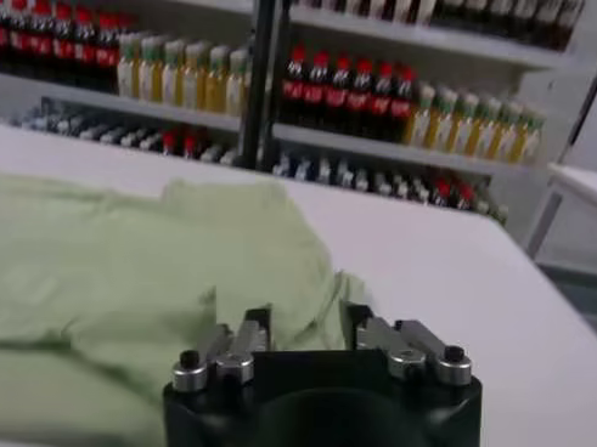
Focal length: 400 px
Q: How far away from the viewer does point (x=551, y=55) sit?
1. 94.8 inches
2. 48.7 inches
A: 2. 48.7 inches
Q: How far away from the viewer does point (x=33, y=233) sit?
1. 9.3 inches
2. 26.2 inches
3. 5.5 inches
4. 15.6 inches
A: 4. 15.6 inches
Q: How far away from the viewer does point (x=529, y=420) sit?
1. 3.8 inches
2. 6.6 inches
3. 11.5 inches
A: 3. 11.5 inches
